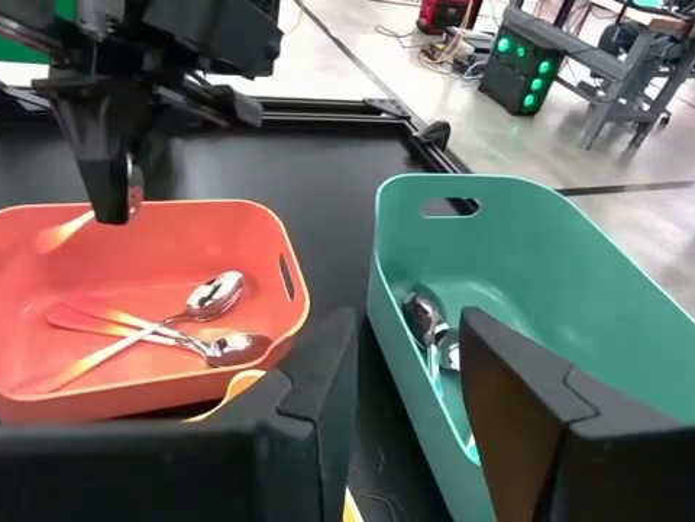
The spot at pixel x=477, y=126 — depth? 2993 mm
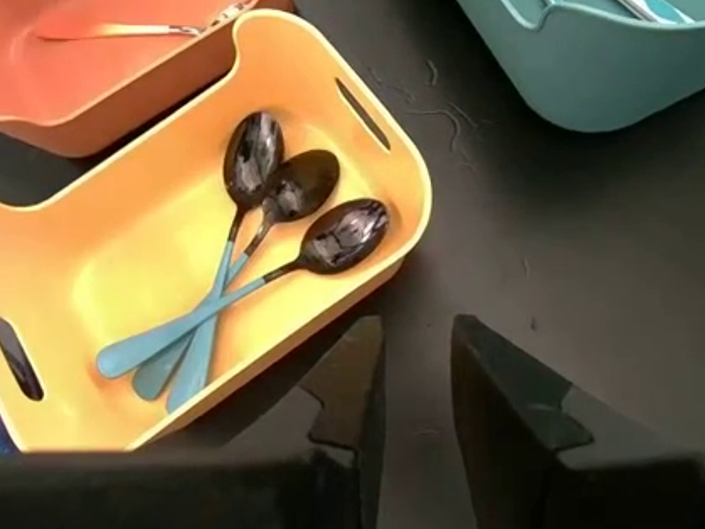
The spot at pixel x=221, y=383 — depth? 218 mm
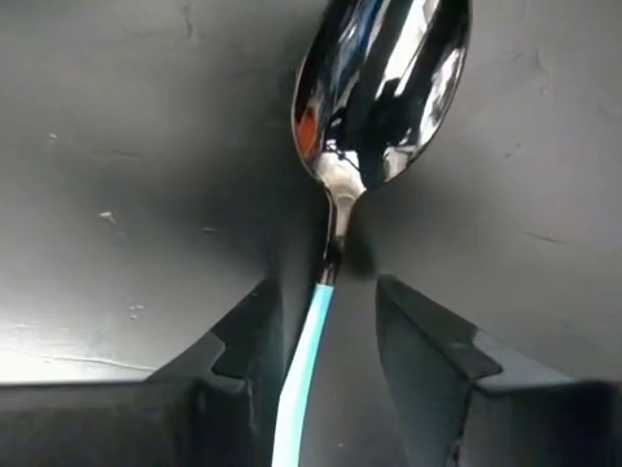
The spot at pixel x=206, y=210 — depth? 111 mm
